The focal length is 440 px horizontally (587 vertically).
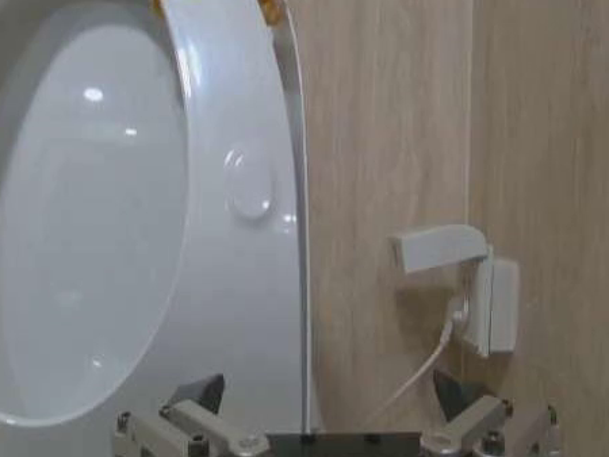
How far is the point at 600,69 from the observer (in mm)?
449

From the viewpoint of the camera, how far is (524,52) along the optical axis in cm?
58.8

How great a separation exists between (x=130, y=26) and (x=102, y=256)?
16.0cm

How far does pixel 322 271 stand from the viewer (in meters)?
0.614

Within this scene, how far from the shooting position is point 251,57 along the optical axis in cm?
34.3

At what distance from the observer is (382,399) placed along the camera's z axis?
0.598 m

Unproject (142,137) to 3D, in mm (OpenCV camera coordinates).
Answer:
(-139, -59, 385)

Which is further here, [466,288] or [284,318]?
[466,288]

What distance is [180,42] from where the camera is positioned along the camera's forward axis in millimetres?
344

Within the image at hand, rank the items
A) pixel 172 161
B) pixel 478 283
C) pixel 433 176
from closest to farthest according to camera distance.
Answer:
pixel 172 161
pixel 478 283
pixel 433 176

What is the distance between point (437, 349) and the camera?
60.0 centimetres

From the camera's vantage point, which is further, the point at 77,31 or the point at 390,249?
the point at 390,249

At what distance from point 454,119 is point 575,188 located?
200 millimetres

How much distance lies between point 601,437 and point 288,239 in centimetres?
38.1

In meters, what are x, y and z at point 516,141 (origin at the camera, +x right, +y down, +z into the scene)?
(0.298, -0.091, 0.607)

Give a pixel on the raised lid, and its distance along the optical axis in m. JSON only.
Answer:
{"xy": [286, 165], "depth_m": 0.317}

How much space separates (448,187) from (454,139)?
2.11 inches

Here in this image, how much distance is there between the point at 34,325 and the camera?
34.3cm
